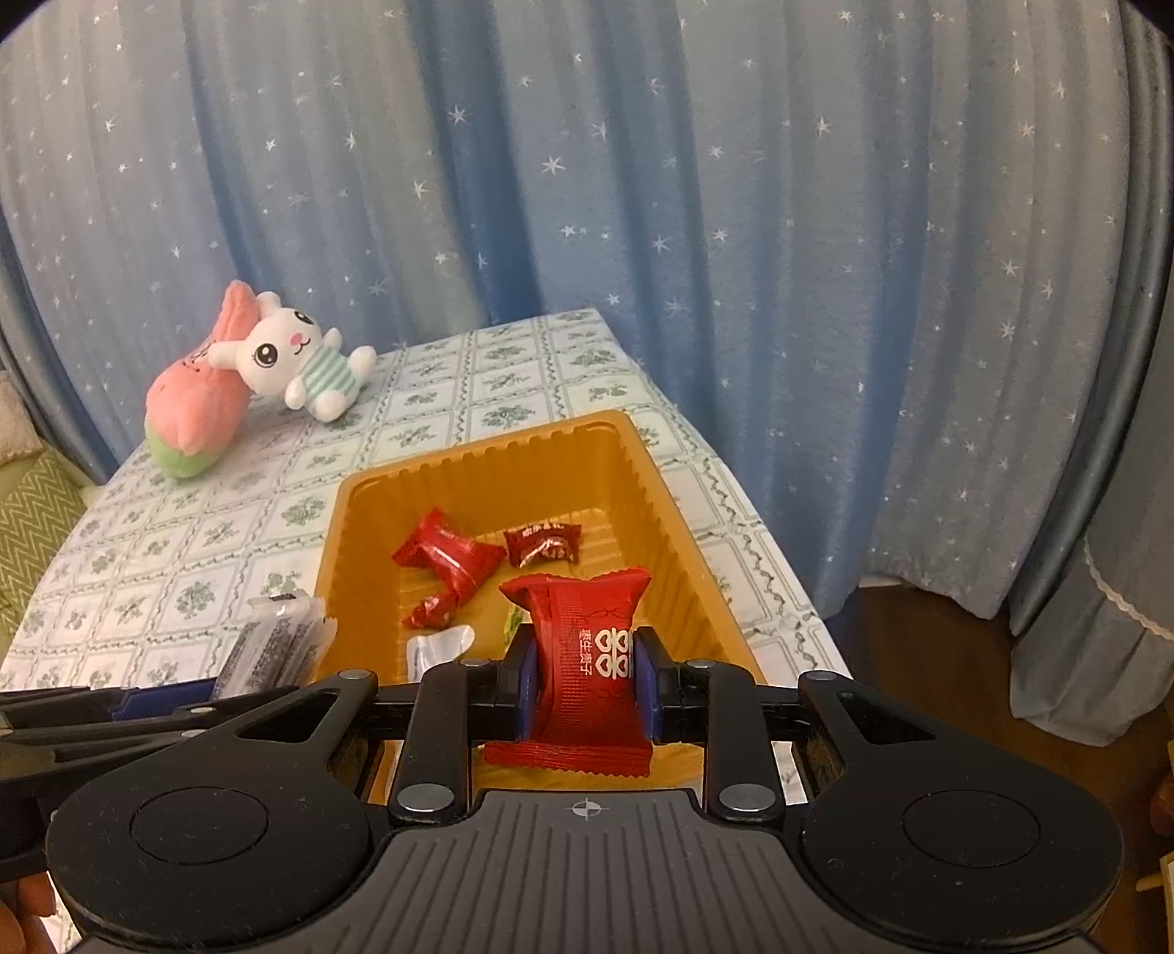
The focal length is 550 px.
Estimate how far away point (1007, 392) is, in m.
0.781
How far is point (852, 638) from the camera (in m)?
1.119
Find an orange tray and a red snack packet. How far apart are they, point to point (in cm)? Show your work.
Orange tray: at (588, 472), depth ≈ 39.9 cm
Red snack packet: at (540, 541), depth ≈ 36.8 cm
Difference across the image ≈ 5.8 cm
Depth difference = 39.9 − 36.8 = 3.1 cm
Total distance = √(difference across the image² + depth difference²) = √(5.8² + 3.1²) = 6.6 cm
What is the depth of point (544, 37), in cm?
53.0
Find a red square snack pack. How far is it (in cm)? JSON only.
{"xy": [585, 713], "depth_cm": 12.5}
